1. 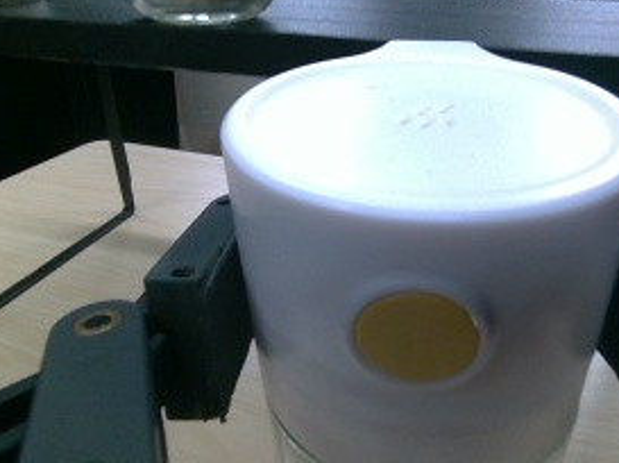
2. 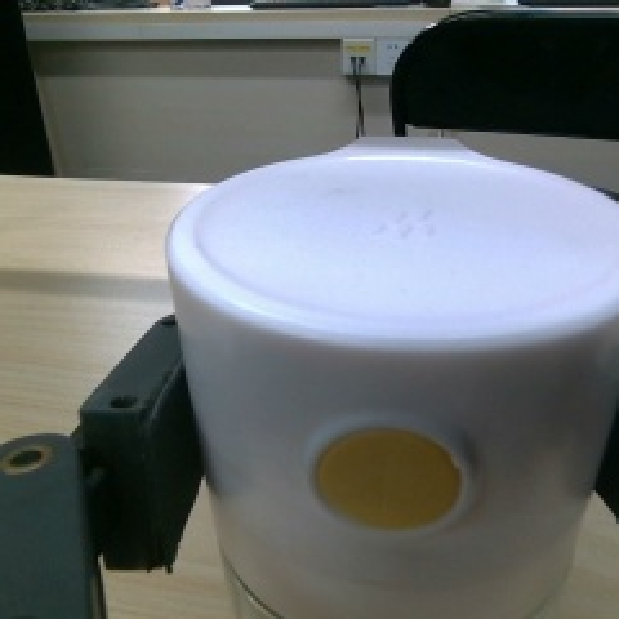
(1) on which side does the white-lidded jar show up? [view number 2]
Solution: right
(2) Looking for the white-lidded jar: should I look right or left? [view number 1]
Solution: right
